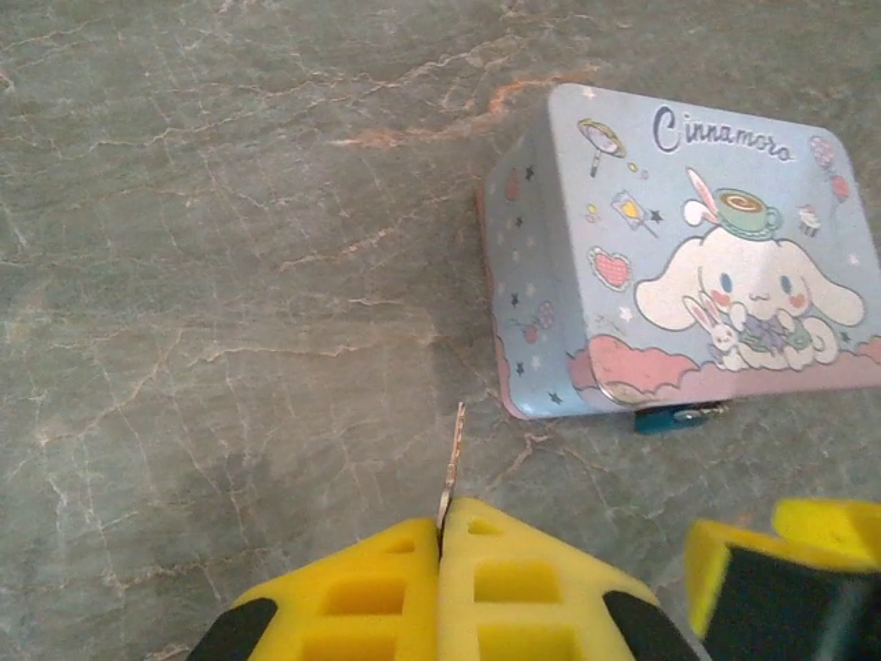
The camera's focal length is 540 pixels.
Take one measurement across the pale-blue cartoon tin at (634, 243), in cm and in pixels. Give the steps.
Real size ≈ 18.5 cm
Edge pixels: (486, 258), (866, 220)
Apparent size = √((866 - 486)² + (258 - 220)²) = 382 px
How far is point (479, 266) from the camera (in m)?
0.266
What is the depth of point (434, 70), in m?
0.287
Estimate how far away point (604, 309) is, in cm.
19.1
